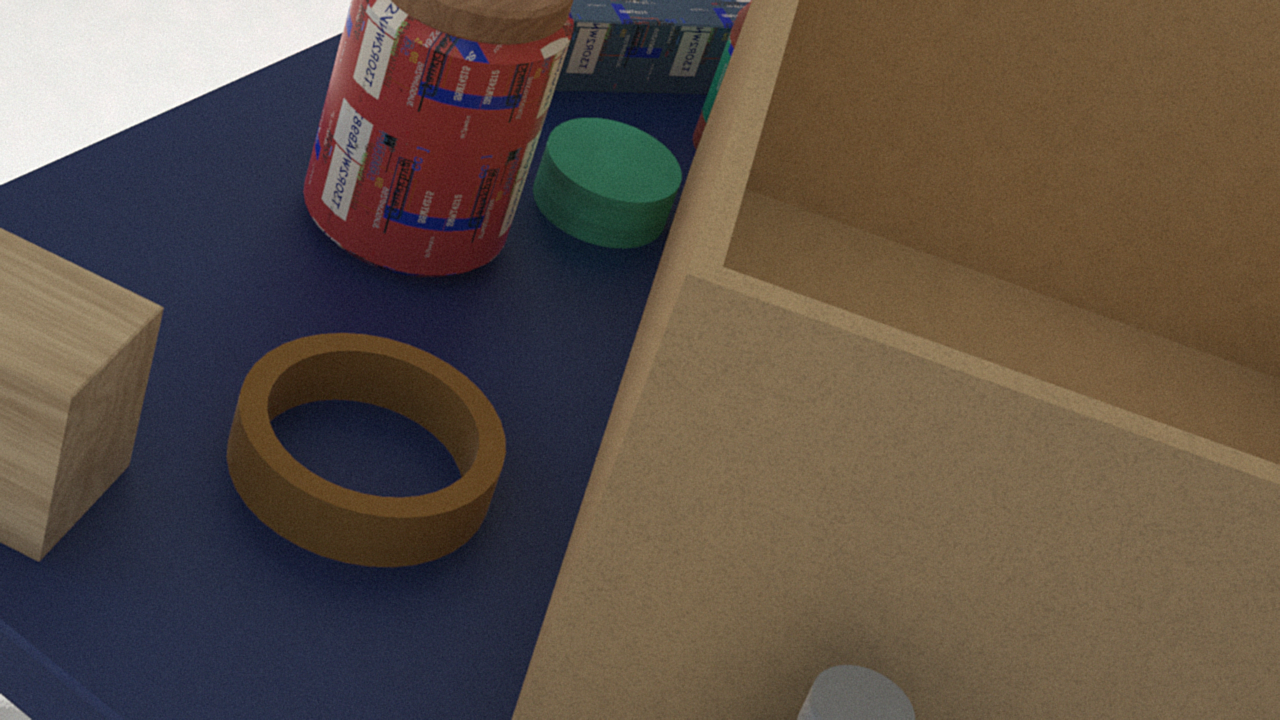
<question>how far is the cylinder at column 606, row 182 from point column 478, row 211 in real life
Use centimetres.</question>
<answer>8.2</answer>
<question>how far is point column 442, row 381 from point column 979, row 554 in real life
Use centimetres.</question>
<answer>27.4</answer>
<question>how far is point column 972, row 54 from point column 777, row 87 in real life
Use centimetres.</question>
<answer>8.5</answer>
